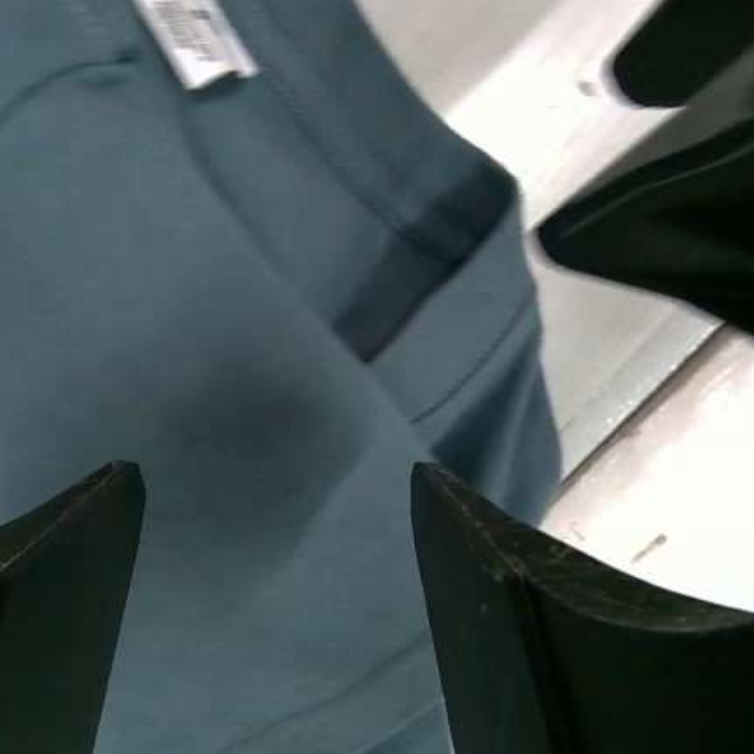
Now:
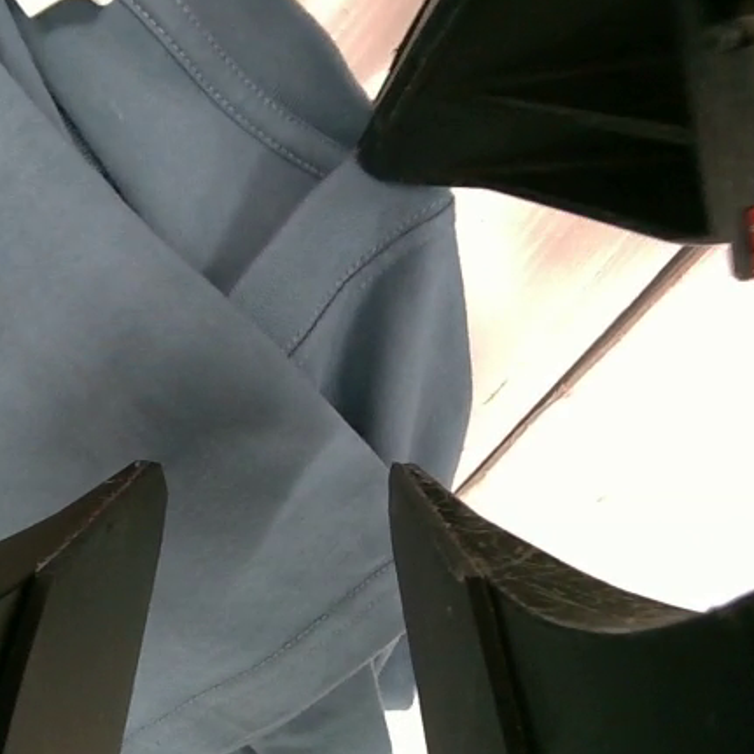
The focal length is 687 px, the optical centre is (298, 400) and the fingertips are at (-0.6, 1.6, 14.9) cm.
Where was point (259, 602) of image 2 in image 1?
[345, 635]
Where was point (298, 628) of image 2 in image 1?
[381, 662]
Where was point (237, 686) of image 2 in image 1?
[318, 715]
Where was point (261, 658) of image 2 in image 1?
[344, 689]
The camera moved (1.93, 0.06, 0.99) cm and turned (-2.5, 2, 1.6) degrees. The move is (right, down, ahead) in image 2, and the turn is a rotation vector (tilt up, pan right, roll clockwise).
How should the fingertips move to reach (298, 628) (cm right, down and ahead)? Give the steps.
Same point in image 1: (381, 662)
Lens distortion: small
Without the rotation = (381, 662) rotated by (2.5, -2, -1.6) degrees = (362, 625)
Shift in x = 362 - 298 = 64 px
Pixels from centre = 362 - 298 = 64 px
Depth = (focal length · move right - pixels from centre · move ahead) / shift = (687 · 1.93 - 64 · 0.99) / 64 = (1325.91 - 63.36) / 64 = 1262.55 / 64 = 19.7 cm
Right of the camera = (x - centre x) · depth / focal length = (298 - 298) · 19.7 / 687 = 0.0 cm
Down from the camera = (y - centre y) · depth / focal length = (628 - 400) · 19.7 / 687 = 6.5 cm
From the fingertips = (right, down, depth) - fingertips = (0.0, 6.5, 19.7) - (-0.6, 1.6, 14.9) = (0.6, 4.9, 4.8) cm
Is that point where the fingertips would close? no
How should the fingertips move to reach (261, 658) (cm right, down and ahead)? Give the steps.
Same point in image 1: (344, 689)
Lens distortion: small
Without the rotation = (344, 689) rotated by (2.5, -2, -1.6) degrees = (327, 653)
Shift in x = 327 - 261 = 66 px
Pixels from centre = 327 - 298 = 29 px
Depth = (focal length · move right - pixels from centre · move ahead) / shift = (687 · 1.93 - 29 · 0.99) / 66 = (1325.91 - 28.71) / 66 = 1297.2 / 66 = 19.7 cm
Right of the camera = (x - centre x) · depth / focal length = (261 - 298) · 19.7 / 687 = -1.1 cm
Down from the camera = (y - centre y) · depth / focal length = (658 - 400) · 19.7 / 687 = 7.4 cm
From the fingertips = (right, down, depth) - fingertips = (-1.1, 7.4, 19.7) - (-0.6, 1.6, 14.9) = (-0.5, 5.8, 4.8) cm
Is that point where the fingertips would close? no
